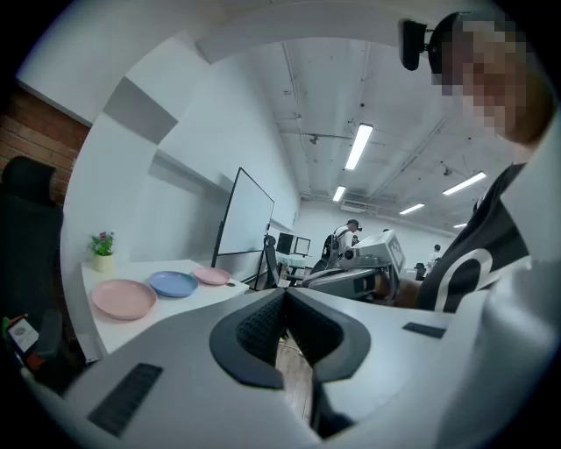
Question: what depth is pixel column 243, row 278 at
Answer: About 2.4 meters.

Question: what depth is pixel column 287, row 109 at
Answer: About 1.8 meters.

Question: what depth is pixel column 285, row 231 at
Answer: About 4.5 meters.

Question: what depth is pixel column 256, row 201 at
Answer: About 1.8 meters.

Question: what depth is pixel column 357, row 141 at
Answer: About 1.9 meters.

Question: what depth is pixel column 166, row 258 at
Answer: About 0.9 meters.

